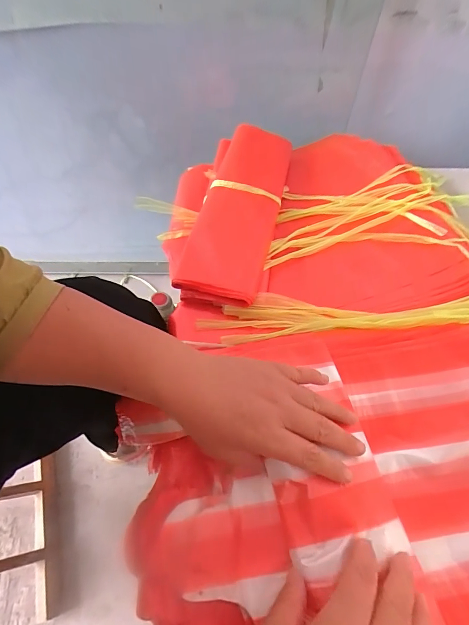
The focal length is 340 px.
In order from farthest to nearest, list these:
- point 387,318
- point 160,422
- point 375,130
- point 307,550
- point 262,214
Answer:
point 375,130, point 262,214, point 387,318, point 160,422, point 307,550

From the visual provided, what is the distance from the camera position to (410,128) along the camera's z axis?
727 mm

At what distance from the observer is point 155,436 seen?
14.41 inches

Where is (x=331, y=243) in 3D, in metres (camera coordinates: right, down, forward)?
(0.150, -0.108, 0.534)

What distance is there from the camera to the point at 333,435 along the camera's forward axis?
0.980ft

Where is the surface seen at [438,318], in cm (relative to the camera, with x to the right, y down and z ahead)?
(26.2, 0.7, 44.1)

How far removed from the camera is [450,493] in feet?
1.066

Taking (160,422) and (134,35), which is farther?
(134,35)

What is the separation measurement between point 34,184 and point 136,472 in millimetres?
915

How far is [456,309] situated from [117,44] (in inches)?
29.75

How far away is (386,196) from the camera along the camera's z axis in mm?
564

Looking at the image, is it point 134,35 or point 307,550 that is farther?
point 134,35

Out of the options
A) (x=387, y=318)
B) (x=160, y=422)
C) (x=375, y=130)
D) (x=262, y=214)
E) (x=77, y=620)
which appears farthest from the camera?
(x=375, y=130)

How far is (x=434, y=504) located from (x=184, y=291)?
35.5 cm

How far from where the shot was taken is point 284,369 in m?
0.326

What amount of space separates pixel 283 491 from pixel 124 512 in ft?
1.824

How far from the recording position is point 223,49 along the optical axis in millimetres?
632

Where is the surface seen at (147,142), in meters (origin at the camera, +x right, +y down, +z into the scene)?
(-0.269, -0.526, 1.065)

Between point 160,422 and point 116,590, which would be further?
point 116,590

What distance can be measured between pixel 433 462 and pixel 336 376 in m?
0.121

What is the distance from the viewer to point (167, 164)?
3.756 feet

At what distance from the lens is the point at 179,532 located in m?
0.304

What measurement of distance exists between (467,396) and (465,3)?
65.0 centimetres
